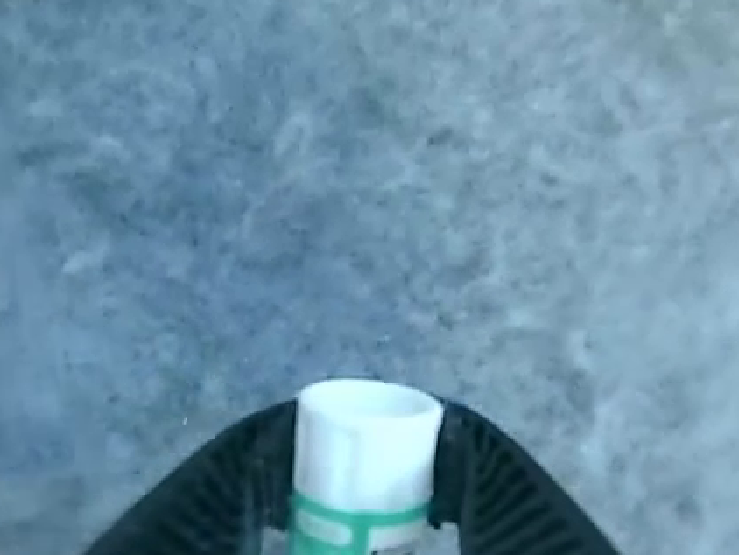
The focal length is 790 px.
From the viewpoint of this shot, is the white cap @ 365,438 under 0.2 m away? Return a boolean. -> true
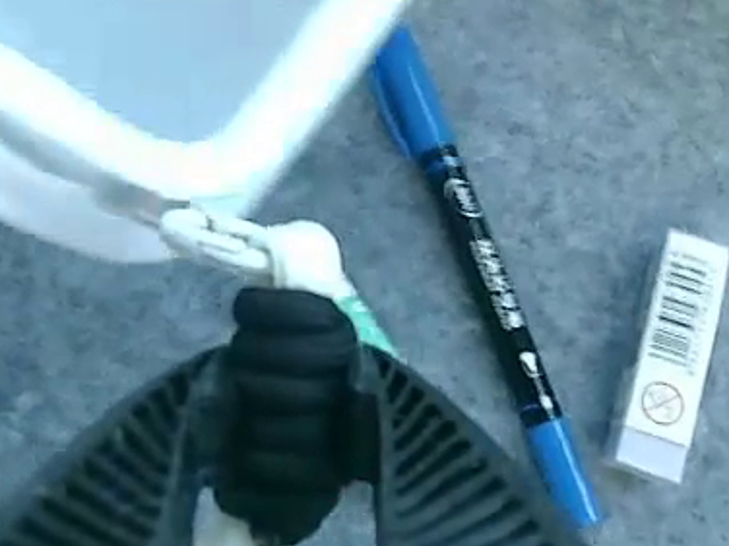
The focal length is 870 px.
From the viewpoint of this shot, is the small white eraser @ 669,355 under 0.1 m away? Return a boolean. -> false
